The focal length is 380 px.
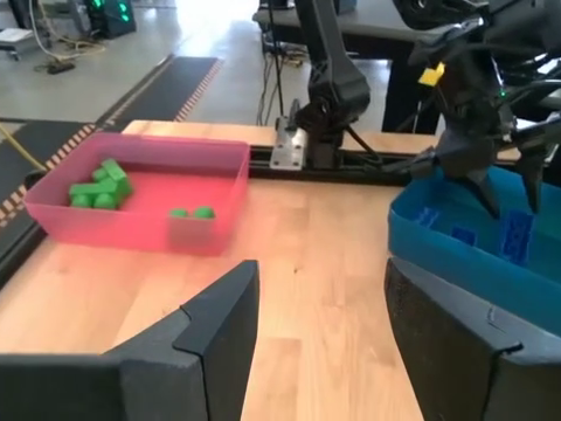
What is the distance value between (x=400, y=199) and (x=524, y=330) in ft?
1.366

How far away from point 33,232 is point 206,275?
23.4cm

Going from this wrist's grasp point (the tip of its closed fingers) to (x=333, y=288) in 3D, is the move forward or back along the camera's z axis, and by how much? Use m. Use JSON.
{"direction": "forward", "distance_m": 0.326}

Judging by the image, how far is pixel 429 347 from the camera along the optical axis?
78 mm

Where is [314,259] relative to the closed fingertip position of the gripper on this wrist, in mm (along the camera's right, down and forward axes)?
(31, 40, 363)

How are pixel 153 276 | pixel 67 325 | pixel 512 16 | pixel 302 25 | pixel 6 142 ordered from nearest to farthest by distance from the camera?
pixel 512 16 < pixel 67 325 < pixel 153 276 < pixel 302 25 < pixel 6 142

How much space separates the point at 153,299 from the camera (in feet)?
1.386

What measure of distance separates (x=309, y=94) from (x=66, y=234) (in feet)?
1.216

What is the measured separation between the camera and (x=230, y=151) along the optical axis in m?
0.580

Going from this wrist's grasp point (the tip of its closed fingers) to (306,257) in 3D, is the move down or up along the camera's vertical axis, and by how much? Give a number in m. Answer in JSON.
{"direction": "down", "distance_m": 0.039}

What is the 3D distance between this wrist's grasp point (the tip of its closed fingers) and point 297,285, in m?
0.336

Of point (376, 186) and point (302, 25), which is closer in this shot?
point (302, 25)

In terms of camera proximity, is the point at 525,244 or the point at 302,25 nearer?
the point at 525,244

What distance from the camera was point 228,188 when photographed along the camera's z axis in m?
0.577

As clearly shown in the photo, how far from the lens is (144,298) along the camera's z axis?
1.391 ft

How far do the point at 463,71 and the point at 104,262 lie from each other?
1.496ft

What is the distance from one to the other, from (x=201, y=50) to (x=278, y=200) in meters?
3.750

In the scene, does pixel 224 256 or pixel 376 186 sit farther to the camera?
pixel 376 186

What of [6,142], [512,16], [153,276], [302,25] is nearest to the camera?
[512,16]

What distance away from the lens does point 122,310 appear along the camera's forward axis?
41.1 centimetres

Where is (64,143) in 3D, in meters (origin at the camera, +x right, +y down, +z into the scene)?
(-1.360, -0.423, 2.397)

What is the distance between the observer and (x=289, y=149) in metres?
0.632

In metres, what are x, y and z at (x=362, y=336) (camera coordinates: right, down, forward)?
(0.085, 0.129, 0.386)

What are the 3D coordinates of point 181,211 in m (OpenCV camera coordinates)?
(-0.125, 0.001, 0.481)

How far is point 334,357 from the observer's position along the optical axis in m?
0.368

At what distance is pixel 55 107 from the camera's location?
9.283 feet

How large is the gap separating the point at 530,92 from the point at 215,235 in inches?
17.27
